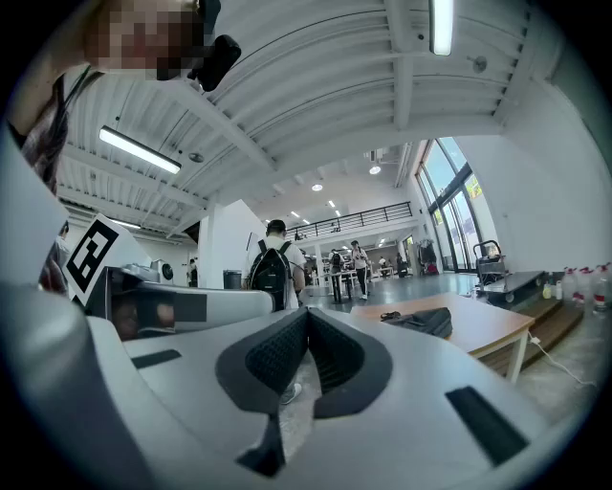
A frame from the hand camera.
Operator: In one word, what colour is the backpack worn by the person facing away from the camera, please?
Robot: Black
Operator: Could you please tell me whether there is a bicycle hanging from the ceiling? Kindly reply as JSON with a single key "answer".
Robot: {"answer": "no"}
Operator: Distance of the spot at pixel (237, 172) from the lens?
Robot: 2.23m
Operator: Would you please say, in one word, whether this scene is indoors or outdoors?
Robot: Indoors
Operator: Does the spot at pixel (316, 144) lie beyond 4m of the camera?
Robot: no
Operator: What depth would a depth sensor at the camera report for the bag at (423, 322)?
Robot: 0.64m
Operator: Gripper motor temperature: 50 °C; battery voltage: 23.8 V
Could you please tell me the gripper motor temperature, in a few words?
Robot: It is 50 °C.
Operator: I'm wondering how far the spot at pixel (361, 310) is from the spot at pixel (286, 135).
Robot: 2.28m
